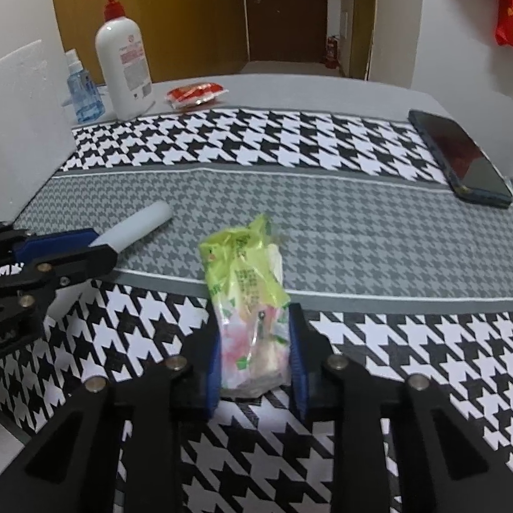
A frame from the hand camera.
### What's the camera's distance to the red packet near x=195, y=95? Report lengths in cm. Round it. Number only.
30

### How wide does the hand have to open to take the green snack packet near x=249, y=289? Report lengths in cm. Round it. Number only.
3

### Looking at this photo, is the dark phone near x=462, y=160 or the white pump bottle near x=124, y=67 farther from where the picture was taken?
white pump bottle

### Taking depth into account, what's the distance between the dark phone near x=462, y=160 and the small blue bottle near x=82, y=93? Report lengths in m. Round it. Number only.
0.51

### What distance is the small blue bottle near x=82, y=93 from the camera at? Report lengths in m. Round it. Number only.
0.32

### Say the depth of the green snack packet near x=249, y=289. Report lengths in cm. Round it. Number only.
11

